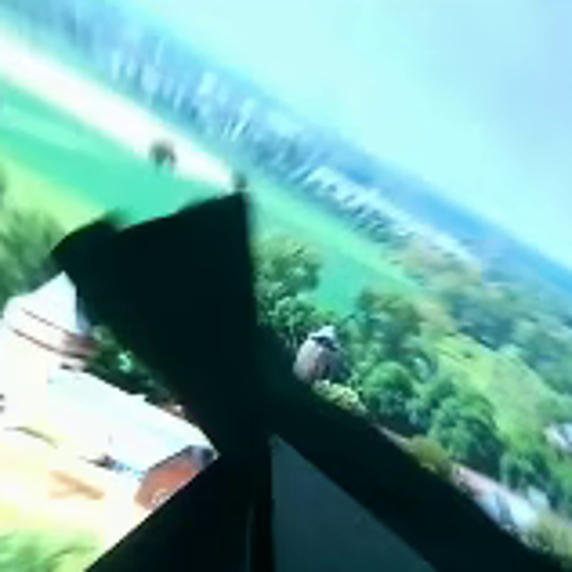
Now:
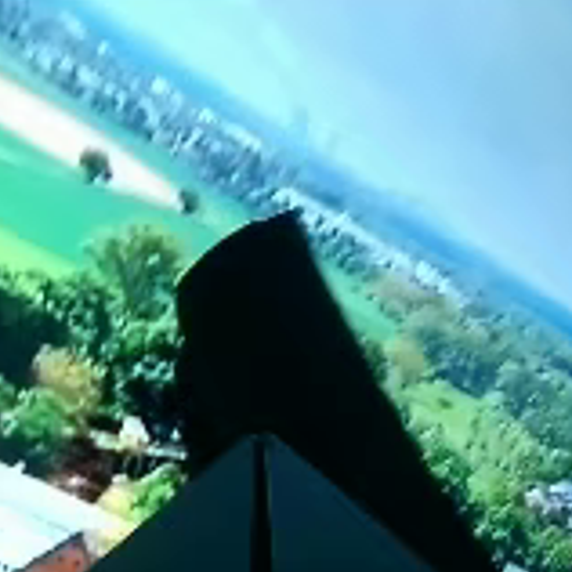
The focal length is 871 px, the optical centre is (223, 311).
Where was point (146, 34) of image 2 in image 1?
[201, 41]
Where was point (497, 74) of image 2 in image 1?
[515, 66]
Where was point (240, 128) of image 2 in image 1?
[280, 115]
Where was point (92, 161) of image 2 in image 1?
[159, 150]
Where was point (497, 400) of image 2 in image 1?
[515, 353]
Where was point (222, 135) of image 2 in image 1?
[264, 122]
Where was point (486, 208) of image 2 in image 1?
[503, 185]
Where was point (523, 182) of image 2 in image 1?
[538, 162]
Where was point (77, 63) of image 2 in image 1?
[141, 65]
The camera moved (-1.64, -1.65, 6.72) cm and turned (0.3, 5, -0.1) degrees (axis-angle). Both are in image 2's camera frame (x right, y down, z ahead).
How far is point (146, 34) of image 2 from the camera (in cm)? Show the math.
Same point in image 1: (201, 41)
Lens distortion: small
Without the rotation = (201, 41) rotated by (-0.3, -5, 0.1) degrees = (125, 44)
Parallax in x = 125 - 146 = -21 px
Pixels from centre = 125 - 223 = -98 px
Depth = (focal length × move right - pixels from centre × move ahead) / parallax = (871 × (-1.64) - (-98) × 6.72) / (-21) = (-1428.44 - (-658.56)) / (-21) = -769.88 / (-21) = 36.7 cm
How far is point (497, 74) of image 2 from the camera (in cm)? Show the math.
Same point in image 1: (515, 66)
Lens distortion: small
Without the rotation = (515, 66) rotated by (-0.3, -5, 0.1) degrees = (433, 77)
Parallax in x = 433 - 497 = -64 px
Pixels from centre = 433 - 223 = 210 px
Depth = (focal length × move right - pixels from centre × move ahead) / parallax = (871 × (-1.64) - 210 × 6.72) / (-64) = (-1428.44 - 1411.2) / (-64) = -2839.64 / (-64) = 44.4 cm
